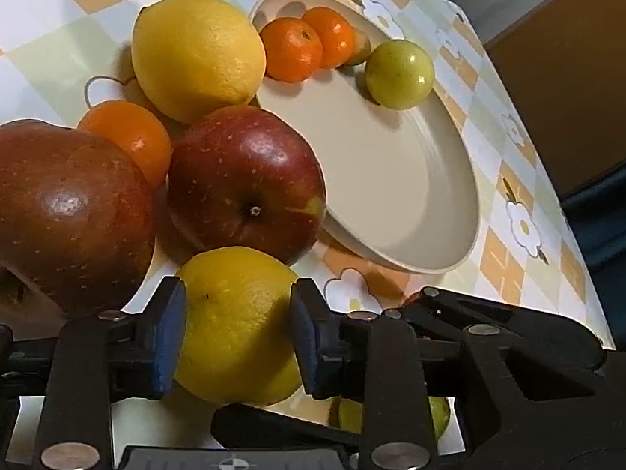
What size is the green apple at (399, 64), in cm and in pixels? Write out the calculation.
Physical size ≈ 4.6 cm
Opposite edges: (399, 40), (399, 109)
Size in pixels = 109 − 40 = 69 px
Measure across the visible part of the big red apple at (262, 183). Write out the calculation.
Physical size ≈ 5.9 cm
Opposite edges: (170, 169), (325, 193)
Size in pixels = √((325 − 170)² + (193 − 169)²) = 157 px
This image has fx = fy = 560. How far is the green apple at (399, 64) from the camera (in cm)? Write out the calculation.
Depth = focal length × physical size / size in pixels = 560 × 4.6 / 69 = 37.3 cm
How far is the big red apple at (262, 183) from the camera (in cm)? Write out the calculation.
Depth = focal length × physical size / size in pixels = 560 × 5.9 / 157 = 21.0 cm
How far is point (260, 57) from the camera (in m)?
0.245
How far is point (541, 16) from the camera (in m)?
0.816
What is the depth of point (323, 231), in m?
0.286
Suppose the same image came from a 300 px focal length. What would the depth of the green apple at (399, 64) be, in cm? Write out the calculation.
Depth = focal length × physical size / size in pixels = 300 × 4.6 / 69 = 20.0 cm
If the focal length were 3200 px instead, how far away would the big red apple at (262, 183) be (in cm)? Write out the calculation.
Depth = focal length × physical size / size in pixels = 3200 × 5.9 / 157 = 120.3 cm
